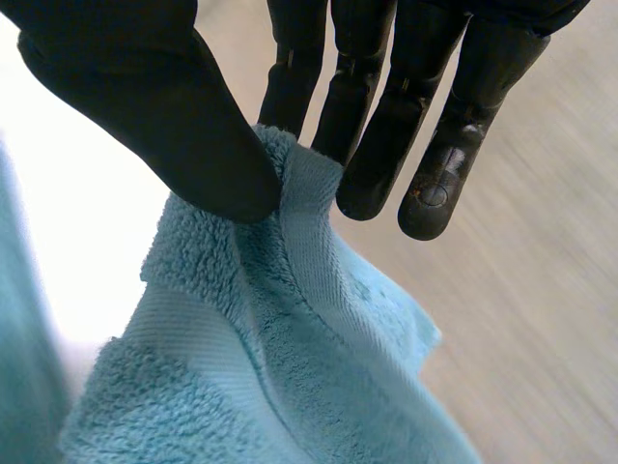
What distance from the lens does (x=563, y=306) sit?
46.8cm

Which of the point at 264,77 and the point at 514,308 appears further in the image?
the point at 264,77

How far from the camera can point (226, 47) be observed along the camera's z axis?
0.72 m

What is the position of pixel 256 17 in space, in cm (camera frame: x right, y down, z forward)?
(-9.2, -39.4, 70.6)

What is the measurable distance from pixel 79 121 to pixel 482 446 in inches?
25.89

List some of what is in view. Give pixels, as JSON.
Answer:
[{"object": "towel", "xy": [270, 366]}]

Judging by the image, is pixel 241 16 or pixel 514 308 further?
pixel 241 16

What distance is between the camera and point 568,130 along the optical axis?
1.627ft

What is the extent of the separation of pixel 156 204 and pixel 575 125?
56.1 centimetres

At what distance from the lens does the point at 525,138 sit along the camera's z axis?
1.681 feet

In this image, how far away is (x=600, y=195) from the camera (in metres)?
0.47

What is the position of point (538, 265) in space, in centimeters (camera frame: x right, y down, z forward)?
(29.9, 4.7, 48.5)

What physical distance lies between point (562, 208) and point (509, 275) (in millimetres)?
109

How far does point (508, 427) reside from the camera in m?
0.47

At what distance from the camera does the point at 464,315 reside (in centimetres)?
50.5

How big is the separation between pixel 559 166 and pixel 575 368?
253mm

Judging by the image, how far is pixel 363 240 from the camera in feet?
1.87
